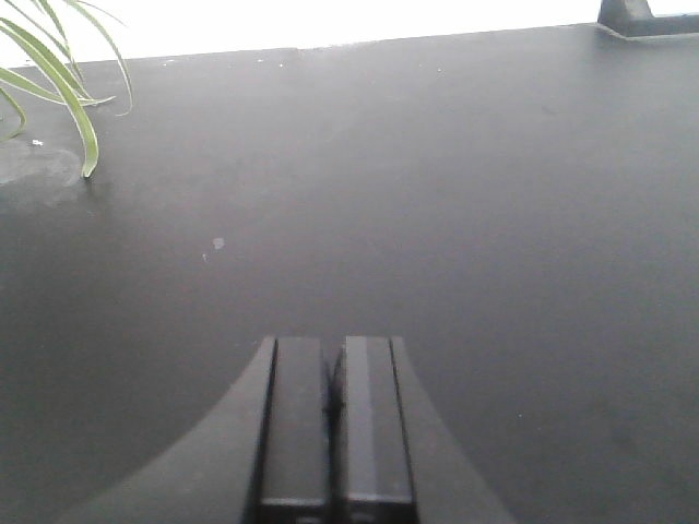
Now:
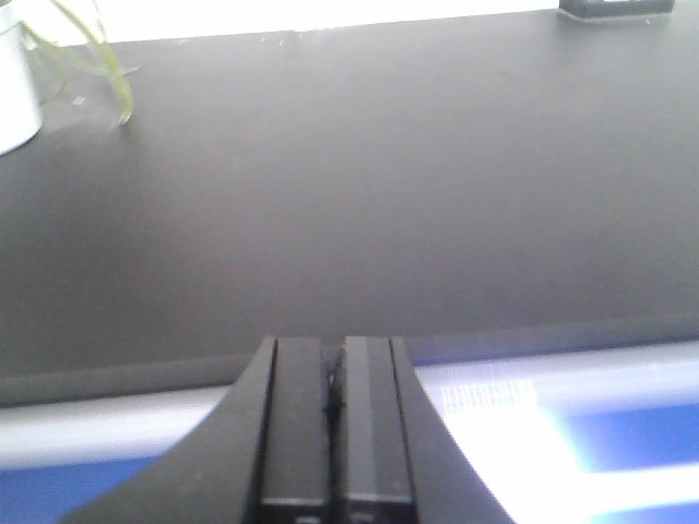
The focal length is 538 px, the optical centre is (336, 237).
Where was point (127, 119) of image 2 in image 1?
[91, 170]
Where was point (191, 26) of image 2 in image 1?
[179, 43]
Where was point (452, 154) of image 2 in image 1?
[496, 228]
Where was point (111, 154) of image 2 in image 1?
[68, 220]
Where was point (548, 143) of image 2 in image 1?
[620, 214]
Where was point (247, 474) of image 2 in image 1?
on the gripper
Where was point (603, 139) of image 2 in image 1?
[690, 209]
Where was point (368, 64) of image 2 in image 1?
[382, 94]
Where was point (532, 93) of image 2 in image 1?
[585, 137]
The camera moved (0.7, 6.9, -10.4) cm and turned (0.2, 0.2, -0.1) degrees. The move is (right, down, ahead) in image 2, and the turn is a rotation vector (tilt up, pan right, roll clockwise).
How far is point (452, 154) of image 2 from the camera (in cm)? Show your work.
Match in image 1: (496, 228)
Lens distortion: small
Corrected for the turn = (496, 228) rotated by (-0.2, -0.2, 0.1) degrees = (494, 230)
Parallax in y = 230 - 154 = 76 px
Pixels from centre = 230 - 237 = -7 px
Depth = (focal length × move down - pixels from centre × move ahead) / parallax = (538 × 6.9 - (-7) × (-10.4)) / 76 = (3712.2 - 72.8) / 76 = 3639.4 / 76 = 47.9 cm
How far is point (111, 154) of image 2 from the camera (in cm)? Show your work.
Match in image 1: (68, 220)
Lens distortion: small
Corrected for the turn = (68, 220) rotated by (-0.2, -0.2, 0.1) degrees = (66, 221)
Parallax in y = 221 - 154 = 67 px
Pixels from centre = 221 - 237 = -16 px
Depth = (focal length × move down - pixels from centre × move ahead) / parallax = (538 × 6.9 - (-16) × (-10.4)) / 67 = (3712.2 - 166.4) / 67 = 3545.8 / 67 = 52.9 cm
